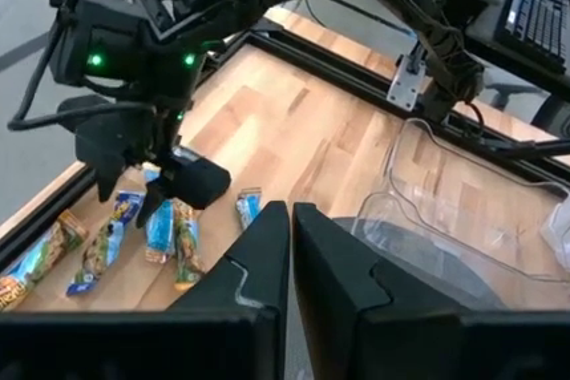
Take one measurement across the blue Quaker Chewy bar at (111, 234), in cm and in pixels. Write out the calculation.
Physical size ≈ 12.7 cm
Endpoints: (77, 294), (136, 193)
Apparent size = √((136 - 77)² + (294 - 193)²) = 117 px
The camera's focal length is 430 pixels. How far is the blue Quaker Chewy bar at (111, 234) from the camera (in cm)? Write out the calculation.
Distance from the camera = focal length × physical size / apparent size = 430 × 12.7 / 117 = 46.7 cm
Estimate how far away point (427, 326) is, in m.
0.041
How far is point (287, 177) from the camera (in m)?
0.618
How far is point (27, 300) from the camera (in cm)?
42.6
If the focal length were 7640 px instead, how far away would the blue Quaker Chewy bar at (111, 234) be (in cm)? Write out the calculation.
Distance from the camera = focal length × physical size / apparent size = 7640 × 12.7 / 117 = 829.3 cm
